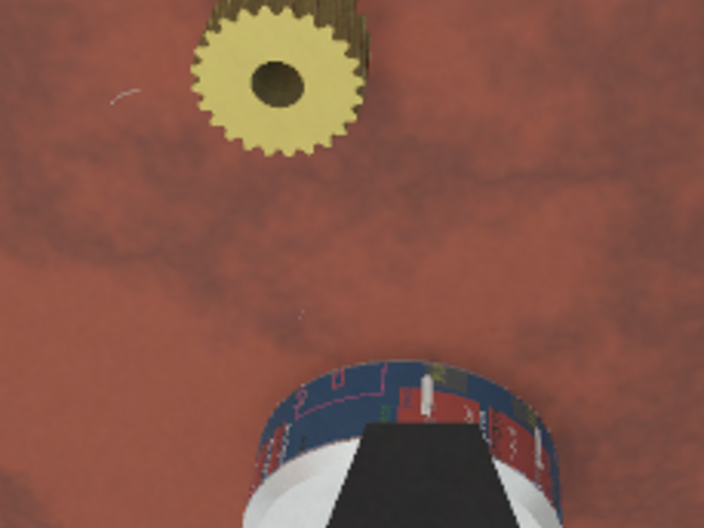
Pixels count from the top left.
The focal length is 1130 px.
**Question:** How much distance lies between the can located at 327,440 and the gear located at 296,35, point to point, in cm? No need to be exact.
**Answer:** The distance is about 11 cm.

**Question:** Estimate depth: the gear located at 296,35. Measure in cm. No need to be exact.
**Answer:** Around 22 cm.

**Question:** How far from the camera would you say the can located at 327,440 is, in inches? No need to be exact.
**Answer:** Approximately 11 in.

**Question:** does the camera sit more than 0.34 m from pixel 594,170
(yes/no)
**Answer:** no

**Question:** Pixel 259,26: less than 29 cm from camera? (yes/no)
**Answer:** yes

